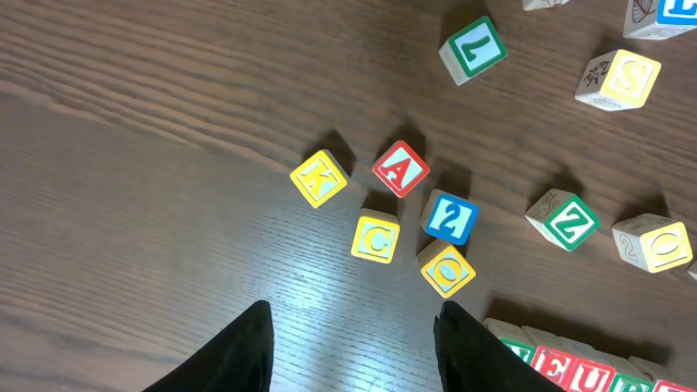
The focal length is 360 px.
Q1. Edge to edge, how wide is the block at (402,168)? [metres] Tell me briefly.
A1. Measured across, the block at (402,168) comes to 0.030 metres.

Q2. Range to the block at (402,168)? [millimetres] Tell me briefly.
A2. The block at (402,168) lies at roughly 243 millimetres from the camera.

